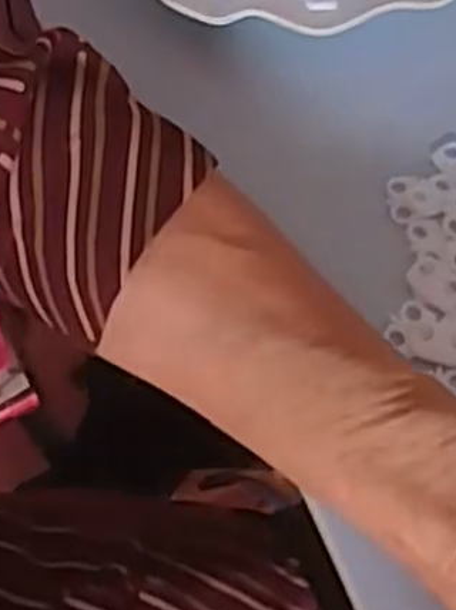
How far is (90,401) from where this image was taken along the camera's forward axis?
1.11 meters

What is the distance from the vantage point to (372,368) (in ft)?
0.82

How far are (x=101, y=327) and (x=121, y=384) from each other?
0.84 m

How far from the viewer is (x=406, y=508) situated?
0.24 meters

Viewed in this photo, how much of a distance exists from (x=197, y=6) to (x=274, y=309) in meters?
0.14

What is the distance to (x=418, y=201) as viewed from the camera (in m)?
0.32

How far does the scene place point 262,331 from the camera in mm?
261

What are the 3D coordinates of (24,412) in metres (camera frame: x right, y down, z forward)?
(-0.179, 0.092, 0.878)

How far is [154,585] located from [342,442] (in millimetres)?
223

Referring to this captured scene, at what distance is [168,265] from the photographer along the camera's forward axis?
10.66 inches

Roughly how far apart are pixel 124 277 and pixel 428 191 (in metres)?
0.11

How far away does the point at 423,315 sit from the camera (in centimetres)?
30.3

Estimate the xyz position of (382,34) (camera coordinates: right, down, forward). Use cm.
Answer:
(5.5, -9.5, 32.8)

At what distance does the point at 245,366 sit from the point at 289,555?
238 millimetres

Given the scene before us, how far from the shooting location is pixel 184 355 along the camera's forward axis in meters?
0.28

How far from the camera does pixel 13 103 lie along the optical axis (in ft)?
0.93

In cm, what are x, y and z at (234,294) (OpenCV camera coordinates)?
(0.2, -0.3, 26.5)
